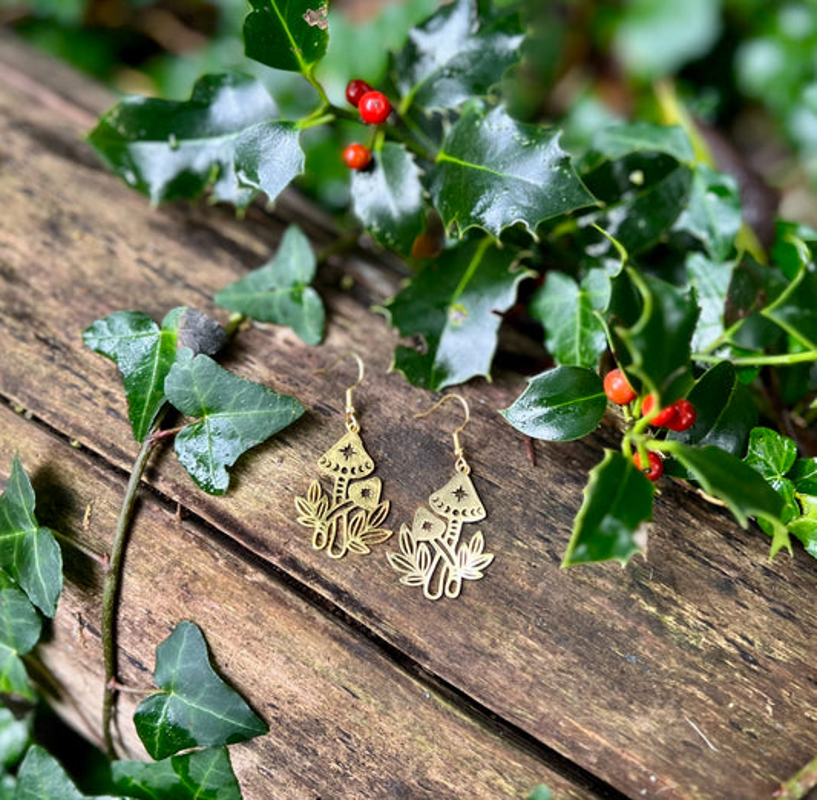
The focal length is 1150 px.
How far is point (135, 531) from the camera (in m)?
0.281
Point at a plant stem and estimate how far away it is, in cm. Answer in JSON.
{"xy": [115, 584], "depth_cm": 27.8}
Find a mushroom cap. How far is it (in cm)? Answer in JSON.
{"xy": [459, 500], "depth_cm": 27.8}
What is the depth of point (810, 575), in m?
0.274
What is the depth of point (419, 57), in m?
0.307
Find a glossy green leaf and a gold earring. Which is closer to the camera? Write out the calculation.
Glossy green leaf: pixel (201, 143), depth ≈ 31.0 cm
Gold earring: pixel (443, 531), depth ≈ 27.4 cm
Comparison: 27.4 < 31.0
Answer: gold earring
